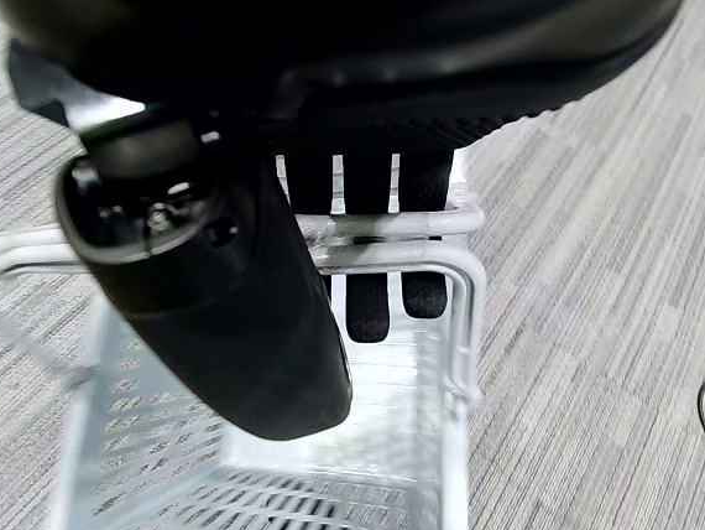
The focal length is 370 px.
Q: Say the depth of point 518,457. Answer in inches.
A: About 23.3 inches
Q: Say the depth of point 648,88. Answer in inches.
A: About 39.5 inches
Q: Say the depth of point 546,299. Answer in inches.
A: About 28.3 inches
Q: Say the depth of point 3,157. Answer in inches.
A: About 33.5 inches
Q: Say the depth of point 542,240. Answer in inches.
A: About 30.6 inches
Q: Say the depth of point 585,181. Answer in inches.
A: About 33.5 inches
